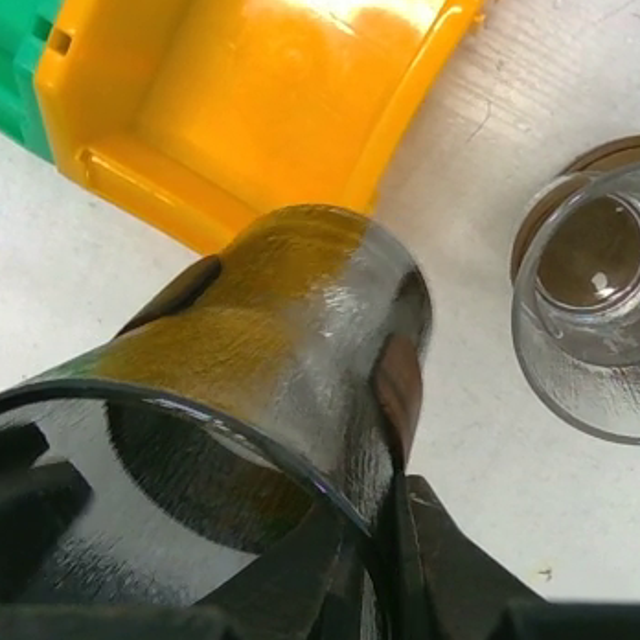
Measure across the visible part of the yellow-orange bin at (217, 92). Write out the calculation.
Actual span: about 13.6 cm
Edge pixels: (41, 103), (418, 103)
Span in pixels = 418 - 41 = 377 px
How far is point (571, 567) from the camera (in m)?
0.388
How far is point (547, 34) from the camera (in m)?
0.303
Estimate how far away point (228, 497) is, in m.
0.168
